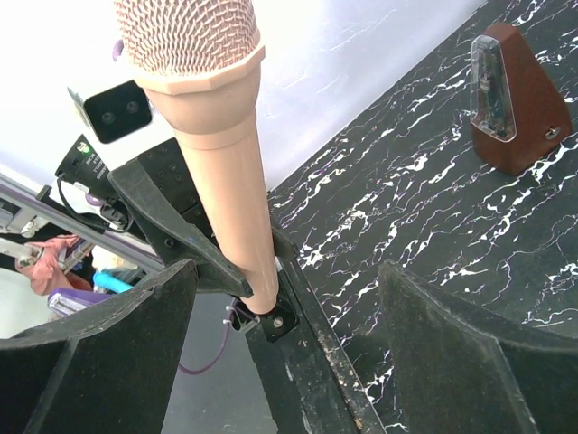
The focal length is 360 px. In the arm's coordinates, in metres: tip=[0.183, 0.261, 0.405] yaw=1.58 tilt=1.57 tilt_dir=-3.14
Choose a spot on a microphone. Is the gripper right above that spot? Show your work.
Microphone: at (195, 51)
Spot straight below the gripper: (489, 425)
Error right in the picture ≈ 0.023 m (measured parallel to the ground, though from here the point appears left of the landing spot)
Error up in the picture ≈ 0.024 m
Picture right, in the arm's axes = (cos(yaw), sin(yaw)) = (cos(1.58), sin(1.58)) = (-0.009, 1.000)
Picture up, in the arm's axes = (-sin(yaw), cos(yaw)) = (-1.000, -0.009)
Move = error right × picture right + error up × picture up = 0.023 × (-0.009, 1.000) + 0.024 × (-1.000, -0.009) = (-0.024, 0.023) m
Target = tip + move = (0.183, 0.261) + (-0.024, 0.023) = (0.159, 0.284) m
Distance to move = √((-0.024)² + 0.023²) = 0.033 m
Lined up (within 0.02 m)? 0.033 ≥ 0.02, so no
